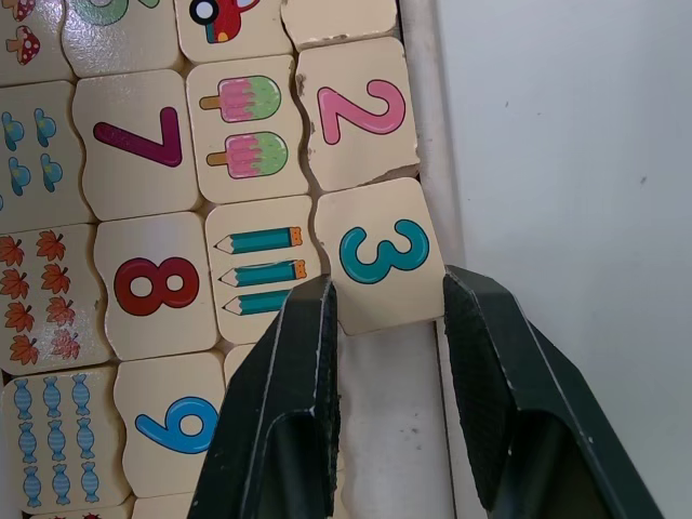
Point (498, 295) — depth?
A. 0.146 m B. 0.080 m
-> B
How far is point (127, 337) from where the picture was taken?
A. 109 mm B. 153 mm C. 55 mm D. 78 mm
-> A
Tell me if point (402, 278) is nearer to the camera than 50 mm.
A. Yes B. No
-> B
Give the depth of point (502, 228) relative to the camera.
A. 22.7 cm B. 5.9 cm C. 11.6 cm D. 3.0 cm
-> C
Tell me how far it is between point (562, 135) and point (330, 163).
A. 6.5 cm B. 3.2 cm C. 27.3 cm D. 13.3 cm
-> A
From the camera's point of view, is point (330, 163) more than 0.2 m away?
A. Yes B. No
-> B
